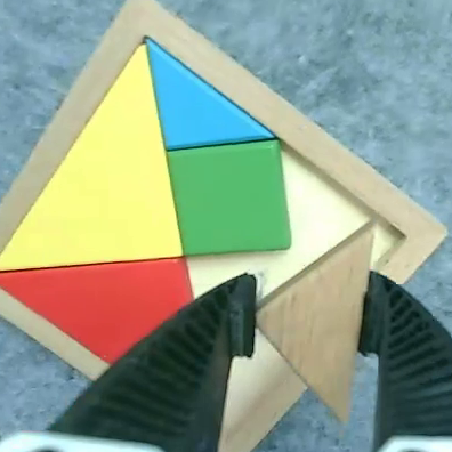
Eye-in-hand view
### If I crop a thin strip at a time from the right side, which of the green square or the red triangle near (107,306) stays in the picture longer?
the red triangle

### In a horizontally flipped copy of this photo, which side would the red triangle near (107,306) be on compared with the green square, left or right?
right

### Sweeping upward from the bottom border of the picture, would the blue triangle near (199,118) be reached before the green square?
no

